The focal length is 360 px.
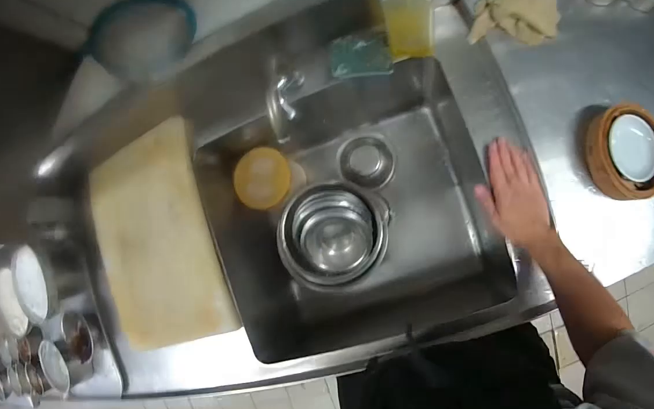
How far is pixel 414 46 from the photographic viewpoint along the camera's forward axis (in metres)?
0.565

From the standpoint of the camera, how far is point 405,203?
0.884 metres

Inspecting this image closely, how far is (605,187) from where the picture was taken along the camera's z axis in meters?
0.467

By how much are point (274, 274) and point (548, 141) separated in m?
0.696

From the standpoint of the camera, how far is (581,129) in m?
0.493

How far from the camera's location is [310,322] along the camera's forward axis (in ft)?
2.839

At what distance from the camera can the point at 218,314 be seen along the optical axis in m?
0.642

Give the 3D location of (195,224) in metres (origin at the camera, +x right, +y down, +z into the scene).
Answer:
(-0.255, 0.036, 0.659)

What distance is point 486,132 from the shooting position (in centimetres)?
54.9

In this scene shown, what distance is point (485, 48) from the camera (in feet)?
1.800

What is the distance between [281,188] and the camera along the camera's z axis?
790mm

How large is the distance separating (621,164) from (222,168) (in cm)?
82.7

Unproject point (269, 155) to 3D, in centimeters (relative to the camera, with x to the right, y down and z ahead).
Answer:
(-12.9, -11.0, 78.8)

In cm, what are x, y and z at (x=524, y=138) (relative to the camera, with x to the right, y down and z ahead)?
(33.1, -11.7, 53.1)

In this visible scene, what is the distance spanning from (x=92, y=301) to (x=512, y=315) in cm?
95.3

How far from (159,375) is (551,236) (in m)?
0.866
